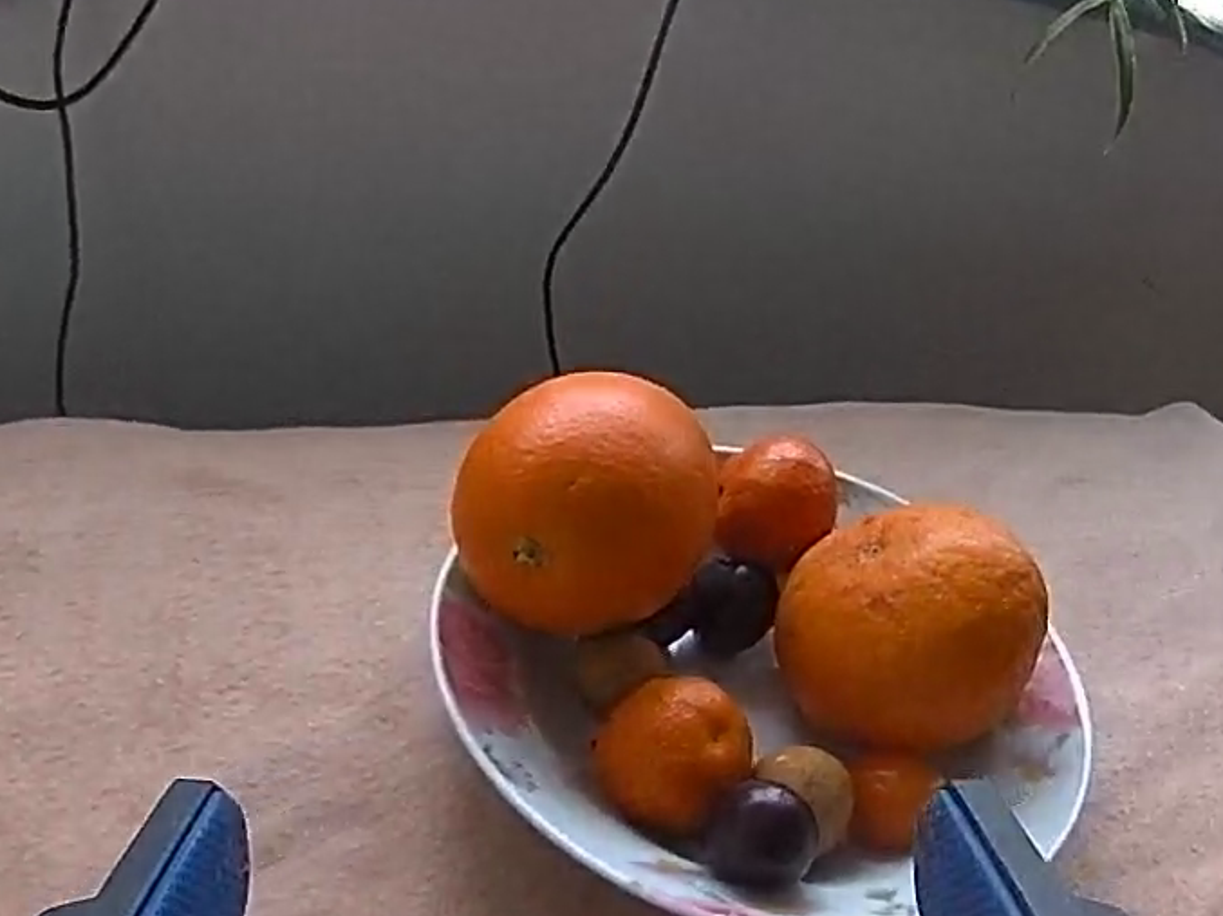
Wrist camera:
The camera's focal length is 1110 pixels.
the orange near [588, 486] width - 6.5 cm
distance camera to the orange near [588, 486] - 25.9 cm
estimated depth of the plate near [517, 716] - 27.0 cm
